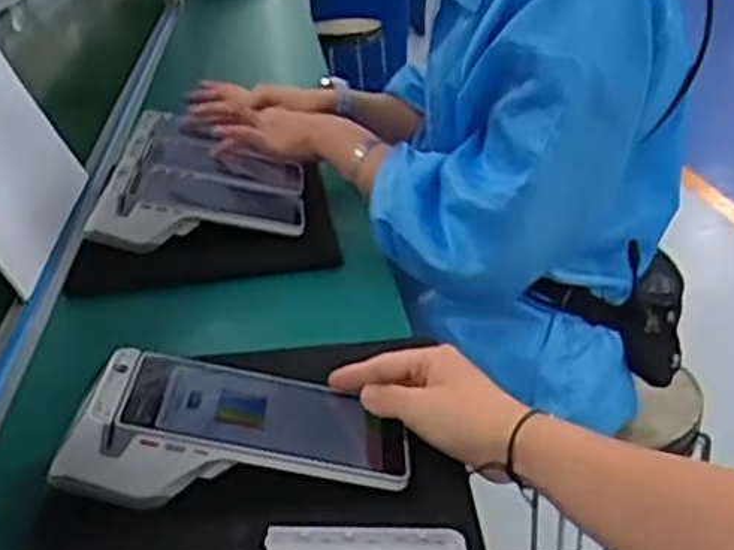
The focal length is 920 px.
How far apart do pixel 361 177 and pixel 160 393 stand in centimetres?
40.9

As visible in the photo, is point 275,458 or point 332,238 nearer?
point 275,458

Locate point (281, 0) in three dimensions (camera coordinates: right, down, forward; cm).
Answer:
(-21.6, -70.1, 233.6)

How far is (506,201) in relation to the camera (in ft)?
2.492

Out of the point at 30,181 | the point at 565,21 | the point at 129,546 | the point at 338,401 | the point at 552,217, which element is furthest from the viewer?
the point at 30,181

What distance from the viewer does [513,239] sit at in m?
0.799

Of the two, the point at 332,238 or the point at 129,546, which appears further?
the point at 332,238

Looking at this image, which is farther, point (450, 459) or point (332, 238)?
point (332, 238)

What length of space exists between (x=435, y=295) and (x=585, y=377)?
0.553 feet

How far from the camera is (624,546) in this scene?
44.2cm

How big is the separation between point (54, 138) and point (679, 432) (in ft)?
2.582

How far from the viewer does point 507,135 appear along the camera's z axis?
780 millimetres

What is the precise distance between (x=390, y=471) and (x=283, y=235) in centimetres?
38.6

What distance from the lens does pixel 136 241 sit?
0.855 metres

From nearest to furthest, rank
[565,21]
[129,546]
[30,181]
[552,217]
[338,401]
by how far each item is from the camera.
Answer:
[129,546]
[338,401]
[565,21]
[552,217]
[30,181]

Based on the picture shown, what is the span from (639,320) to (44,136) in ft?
2.209

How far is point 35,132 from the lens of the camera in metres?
1.006

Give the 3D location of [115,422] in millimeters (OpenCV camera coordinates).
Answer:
(-137, 80, 511)

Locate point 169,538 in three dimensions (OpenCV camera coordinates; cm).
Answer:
(-10.9, 14.6, 51.8)

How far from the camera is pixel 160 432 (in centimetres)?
51.4

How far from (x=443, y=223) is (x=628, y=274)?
0.764 feet

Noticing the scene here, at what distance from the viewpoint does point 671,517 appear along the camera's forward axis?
421 mm

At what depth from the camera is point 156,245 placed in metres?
0.860
